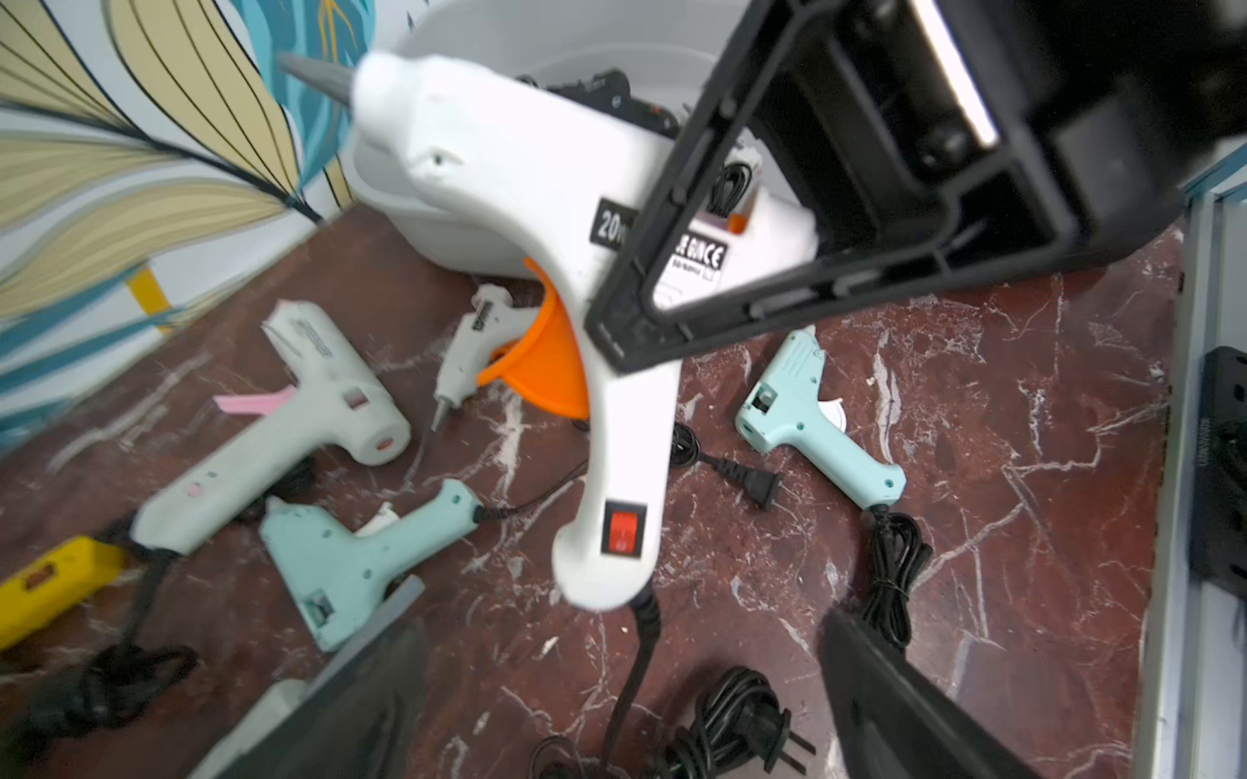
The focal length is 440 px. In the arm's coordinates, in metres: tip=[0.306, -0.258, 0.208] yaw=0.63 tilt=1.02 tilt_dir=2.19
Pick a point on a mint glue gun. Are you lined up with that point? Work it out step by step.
Mint glue gun: pixel (781, 415)
Spot straight below the gripper: (618, 660)
Offset right in the image ~ 0.116 m
Offset up in the image ~ 0.139 m
Image right, in the arm's axes = (cos(yaw), sin(yaw)) = (cos(0.63), sin(0.63)) = (0.808, 0.589)
Image up, in the arm's axes = (-sin(yaw), cos(yaw)) = (-0.589, 0.808)
Move = offset right * image right + offset up * image up = 0.116 * (0.808, 0.589) + 0.139 * (-0.589, 0.808) = (0.012, 0.181) m
Goal = tip + move = (0.306, -0.258) + (0.012, 0.181) = (0.318, -0.077) m
Length of the move = sqrt(0.012**2 + 0.181**2) = 0.181 m
Lined up (within 0.02 m)? 0.181 >= 0.02, so no
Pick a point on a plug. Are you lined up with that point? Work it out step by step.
Plug: pixel (760, 726)
Spot straight below the gripper: (618, 660)
Offset right in the image ~ 0.070 m
Offset up in the image ~ -0.028 m
Image right, in the arm's axes = (cos(yaw), sin(yaw)) = (cos(0.63), sin(0.63)) = (0.808, 0.589)
Image up, in the arm's axes = (-sin(yaw), cos(yaw)) = (-0.589, 0.808)
Move = offset right * image right + offset up * image up = 0.070 * (0.808, 0.589) + (-0.028) * (-0.589, 0.808) = (0.073, 0.019) m
Goal = tip + move = (0.306, -0.258) + (0.073, 0.019) = (0.379, -0.239) m
Length of the move = sqrt(0.073**2 + 0.019**2) = 0.075 m
Lined up (within 0.02 m)? 0.075 >= 0.02, so no
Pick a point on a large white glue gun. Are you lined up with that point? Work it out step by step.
Large white glue gun: pixel (504, 152)
Spot straight below the gripper: (618, 660)
Offset right in the image ~ -0.024 m
Offset up in the image ~ 0.081 m
Image right, in the arm's axes = (cos(yaw), sin(yaw)) = (cos(0.63), sin(0.63)) = (0.808, 0.589)
Image up, in the arm's axes = (-sin(yaw), cos(yaw)) = (-0.589, 0.808)
Move = offset right * image right + offset up * image up = -0.024 * (0.808, 0.589) + 0.081 * (-0.589, 0.808) = (-0.067, 0.051) m
Goal = tip + move = (0.306, -0.258) + (-0.067, 0.051) = (0.239, -0.207) m
Length of the move = sqrt((-0.067)**2 + 0.051**2) = 0.084 m
Lined up (within 0.02 m)? 0.084 >= 0.02, so no
